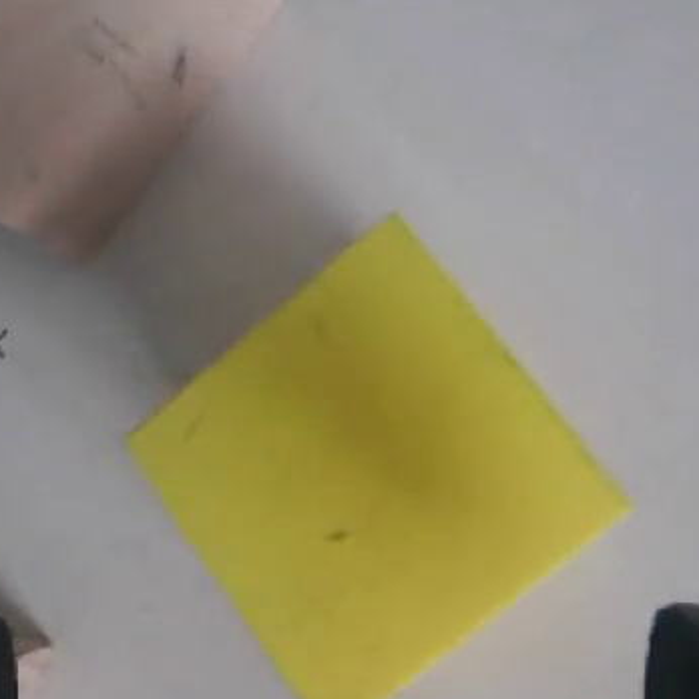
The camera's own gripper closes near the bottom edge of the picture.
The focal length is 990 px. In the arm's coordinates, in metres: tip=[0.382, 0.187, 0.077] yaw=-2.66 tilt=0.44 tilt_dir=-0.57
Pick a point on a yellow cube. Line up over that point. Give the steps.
Yellow cube: at (374, 479)
Spot straight below the gripper: (381, 629)
Error right in the picture ≈ -0.002 m
Error up in the picture ≈ 0.024 m
Picture right, in the arm's axes = (cos(yaw), sin(yaw)) = (cos(-2.66), sin(-2.66)) = (-0.886, -0.463)
Picture up, in the arm's axes = (-sin(yaw), cos(yaw)) = (0.463, -0.886)
Move = error right * picture right + error up * picture up = -0.002 * (-0.886, -0.463) + 0.024 * (0.463, -0.886) = (0.013, -0.020) m
Target = tip + move = (0.382, 0.187) + (0.013, -0.020) = (0.395, 0.167) m
Distance to move = sqrt(0.013^2 + (-0.020)^2) = 0.024 m
Lined up before moving (within 0.02 m)? 0.024 >= 0.02, so no
